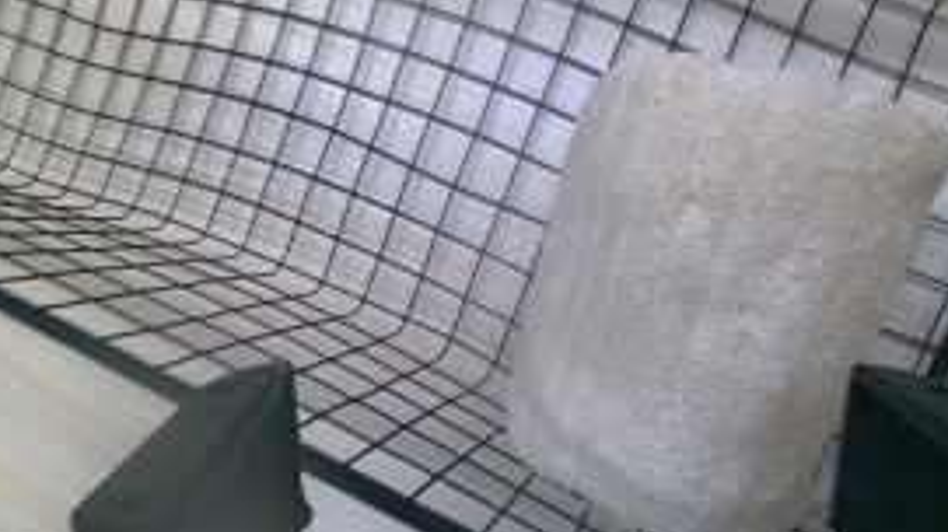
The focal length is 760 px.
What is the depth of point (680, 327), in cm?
12.2
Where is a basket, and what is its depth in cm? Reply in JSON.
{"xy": [208, 145], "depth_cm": 21.7}
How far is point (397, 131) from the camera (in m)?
0.200
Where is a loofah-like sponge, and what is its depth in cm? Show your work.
Position in the image: (750, 176)
Edge pixels: (611, 510), (791, 77)
Apparent span = sqrt((791 - 611)**2 + (510 - 77)**2) = 469 px
Actual span ~ 7.4 cm
Depth = focal length * actual span / apparent span = 760 * 7.4 / 469 = 12.0 cm
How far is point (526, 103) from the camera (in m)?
0.189
